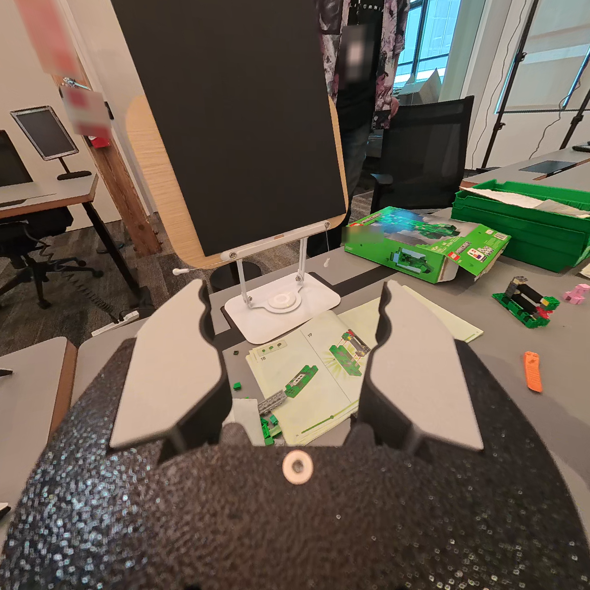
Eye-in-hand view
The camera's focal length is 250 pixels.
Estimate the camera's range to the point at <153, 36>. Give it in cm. ~30.2 centimeters
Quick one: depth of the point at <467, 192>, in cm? ~69.2 centimeters
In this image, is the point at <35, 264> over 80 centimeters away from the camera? yes
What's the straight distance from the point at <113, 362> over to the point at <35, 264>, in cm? ~257.1 centimeters
